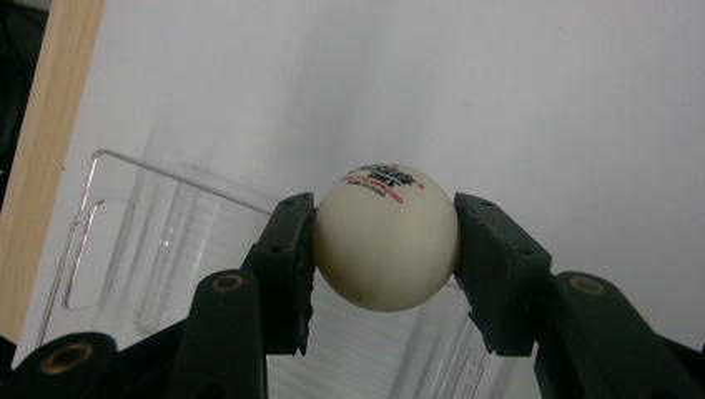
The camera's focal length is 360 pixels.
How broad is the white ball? 1.3 inches
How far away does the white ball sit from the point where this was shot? 2.8 inches
